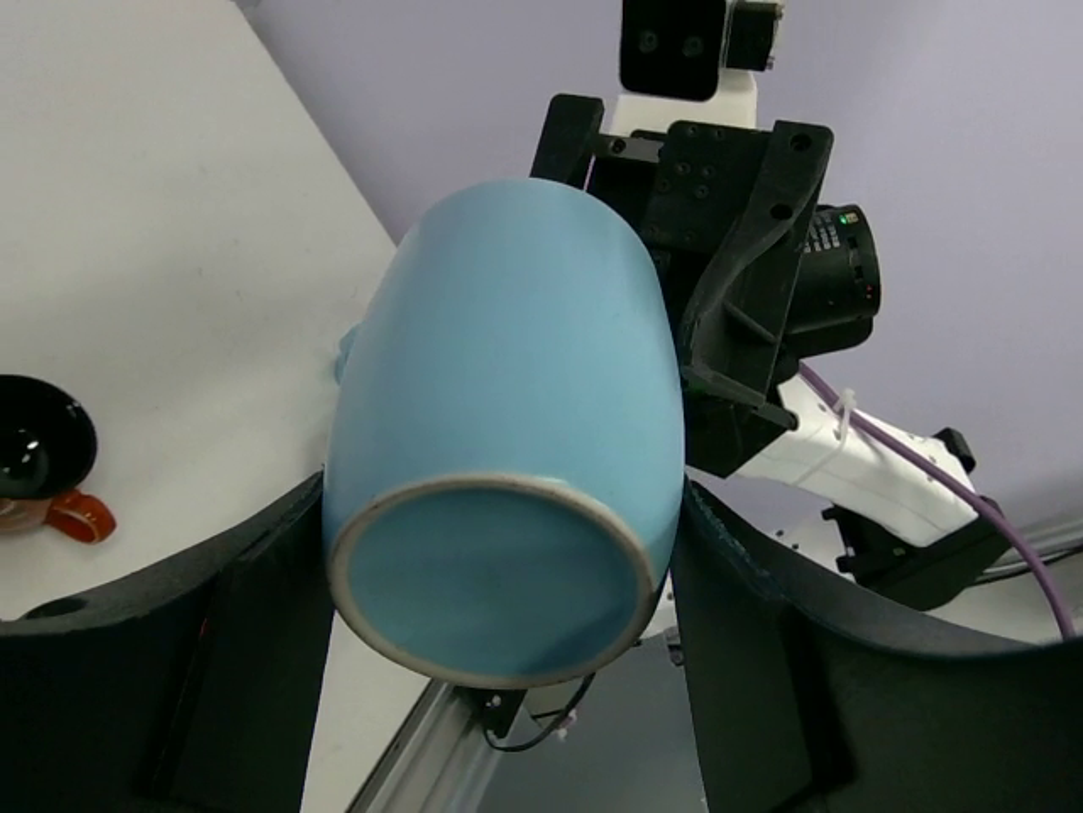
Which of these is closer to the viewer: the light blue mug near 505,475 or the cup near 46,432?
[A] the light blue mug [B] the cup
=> [A] the light blue mug
